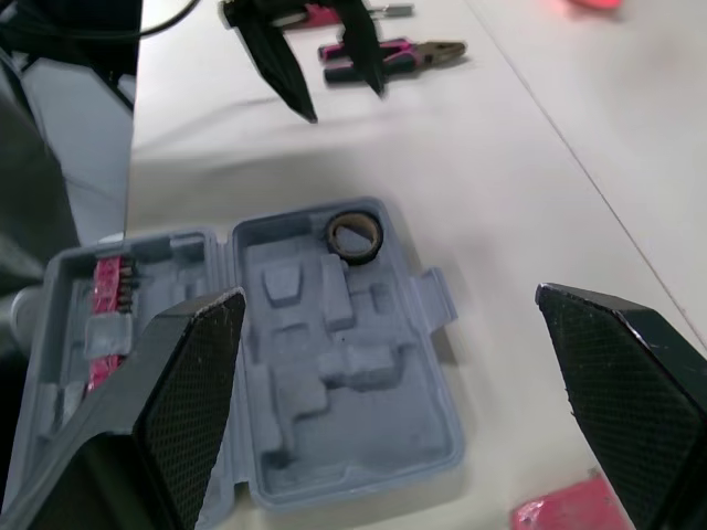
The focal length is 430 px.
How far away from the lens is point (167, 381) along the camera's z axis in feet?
0.207

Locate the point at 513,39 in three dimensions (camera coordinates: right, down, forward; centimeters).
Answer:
(18.0, -26.2, 49.0)

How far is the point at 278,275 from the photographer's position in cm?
31.2

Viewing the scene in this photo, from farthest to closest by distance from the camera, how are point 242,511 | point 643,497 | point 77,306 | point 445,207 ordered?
point 445,207
point 77,306
point 242,511
point 643,497

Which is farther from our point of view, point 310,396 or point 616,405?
point 310,396

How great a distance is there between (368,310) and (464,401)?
85mm

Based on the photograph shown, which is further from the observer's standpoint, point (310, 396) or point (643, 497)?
point (310, 396)

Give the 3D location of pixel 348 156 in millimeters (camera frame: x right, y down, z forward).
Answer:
(-7, -100, 389)

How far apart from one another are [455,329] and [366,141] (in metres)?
0.198

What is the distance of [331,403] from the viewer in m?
0.266

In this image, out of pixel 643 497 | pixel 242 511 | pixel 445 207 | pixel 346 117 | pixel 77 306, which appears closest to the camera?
pixel 643 497

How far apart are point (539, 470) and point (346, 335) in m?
0.140

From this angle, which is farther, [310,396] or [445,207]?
[445,207]

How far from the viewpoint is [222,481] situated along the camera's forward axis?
0.229 meters

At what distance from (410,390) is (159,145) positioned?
0.319 m

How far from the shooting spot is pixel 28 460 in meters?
0.244

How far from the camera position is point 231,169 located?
382mm

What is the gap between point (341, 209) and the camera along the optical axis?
0.335 meters

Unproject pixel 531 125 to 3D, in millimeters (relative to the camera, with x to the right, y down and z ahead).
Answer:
(169, -137, 413)

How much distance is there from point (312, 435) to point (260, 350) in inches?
2.52

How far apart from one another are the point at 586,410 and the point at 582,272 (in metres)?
0.272

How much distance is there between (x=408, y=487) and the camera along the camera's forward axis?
242 millimetres

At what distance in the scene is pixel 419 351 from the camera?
0.909 feet
